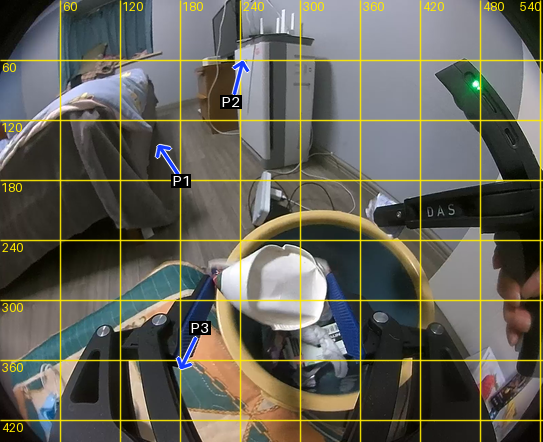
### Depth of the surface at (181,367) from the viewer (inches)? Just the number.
6.5

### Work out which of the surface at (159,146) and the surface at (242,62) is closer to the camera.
surface at (242,62)

